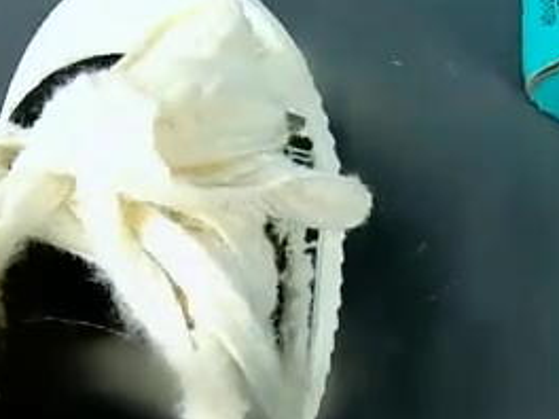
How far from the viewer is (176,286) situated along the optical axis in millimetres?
78

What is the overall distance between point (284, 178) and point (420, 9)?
0.12 metres

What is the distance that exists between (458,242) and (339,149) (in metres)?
0.05

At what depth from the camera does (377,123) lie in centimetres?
14.9

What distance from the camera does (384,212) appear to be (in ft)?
0.47

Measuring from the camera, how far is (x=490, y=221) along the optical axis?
145 mm

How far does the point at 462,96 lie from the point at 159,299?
13.1cm

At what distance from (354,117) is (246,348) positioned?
0.317 feet

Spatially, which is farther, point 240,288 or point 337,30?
point 337,30

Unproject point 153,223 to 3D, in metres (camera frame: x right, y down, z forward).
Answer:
(-0.023, 0.002, 0.081)

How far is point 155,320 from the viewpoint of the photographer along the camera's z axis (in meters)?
0.08

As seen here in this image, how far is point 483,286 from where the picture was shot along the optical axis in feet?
0.46

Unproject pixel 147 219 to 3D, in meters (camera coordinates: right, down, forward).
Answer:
(-0.025, 0.001, 0.081)

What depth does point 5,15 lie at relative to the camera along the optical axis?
0.15 metres

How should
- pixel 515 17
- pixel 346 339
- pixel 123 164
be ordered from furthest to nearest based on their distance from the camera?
1. pixel 515 17
2. pixel 346 339
3. pixel 123 164

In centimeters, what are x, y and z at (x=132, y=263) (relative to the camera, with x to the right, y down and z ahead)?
(-2.7, 0.9, 7.8)

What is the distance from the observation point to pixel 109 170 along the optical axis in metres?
0.08

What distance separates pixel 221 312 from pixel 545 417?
137 millimetres

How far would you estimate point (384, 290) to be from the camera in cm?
14.0

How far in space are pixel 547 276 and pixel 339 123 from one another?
0.09 meters

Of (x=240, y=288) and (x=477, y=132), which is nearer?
(x=240, y=288)

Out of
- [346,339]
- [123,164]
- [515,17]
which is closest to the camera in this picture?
[123,164]

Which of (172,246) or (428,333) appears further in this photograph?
(428,333)
